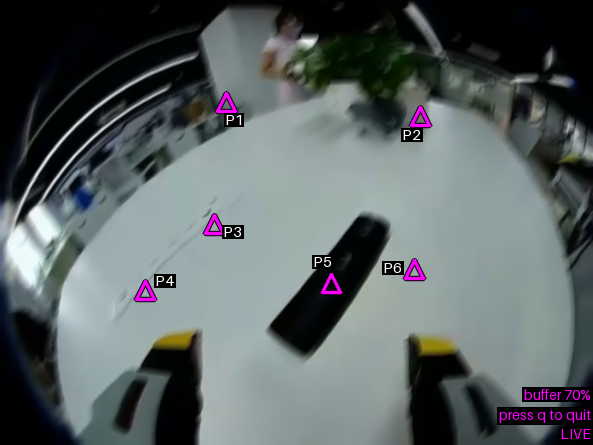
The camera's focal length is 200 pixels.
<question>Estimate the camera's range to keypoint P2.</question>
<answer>16.4 inches.</answer>
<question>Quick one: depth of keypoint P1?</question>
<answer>90.4 inches.</answer>
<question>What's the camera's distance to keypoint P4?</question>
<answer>8.1 inches.</answer>
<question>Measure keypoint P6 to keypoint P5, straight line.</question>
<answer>3.4 inches.</answer>
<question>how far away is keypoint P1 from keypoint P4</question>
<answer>124.3 inches.</answer>
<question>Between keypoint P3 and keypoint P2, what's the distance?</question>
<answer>23.3 inches.</answer>
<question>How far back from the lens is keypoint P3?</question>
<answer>10.7 inches.</answer>
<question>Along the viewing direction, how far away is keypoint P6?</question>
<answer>6.7 inches.</answer>
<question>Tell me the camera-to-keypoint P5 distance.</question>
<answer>6.6 inches.</answer>
